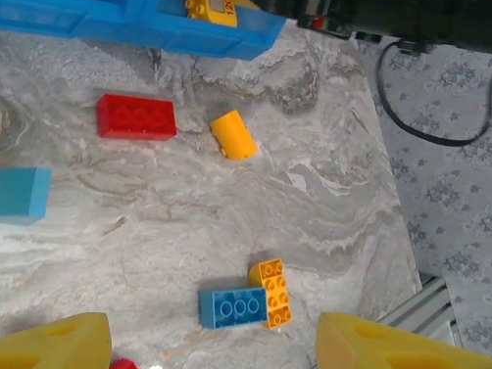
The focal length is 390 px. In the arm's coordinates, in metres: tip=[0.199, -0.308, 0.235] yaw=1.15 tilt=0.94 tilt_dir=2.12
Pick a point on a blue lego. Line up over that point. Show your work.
Blue lego: at (233, 306)
Where the gripper would land: (17, 312)
Gap right in the picture ~ 0.173 m
Gap up in the picture ~ 0.003 m
Picture right, in the arm's axes = (cos(yaw), sin(yaw)) = (cos(1.15), sin(1.15)) = (0.408, 0.913)
Picture up, in the arm's axes = (-sin(yaw), cos(yaw)) = (-0.913, 0.408)
Move = gap right * picture right + gap up * picture up = 0.173 * (0.408, 0.913) + 0.003 * (-0.913, 0.408) = (0.068, 0.159) m
Target = tip + move = (0.199, -0.308) + (0.068, 0.159) = (0.267, -0.149) m
Distance to move = sqrt(0.068**2 + 0.159**2) = 0.173 m
Lined up already (within 0.02 m)? 0.173 >= 0.02, so no
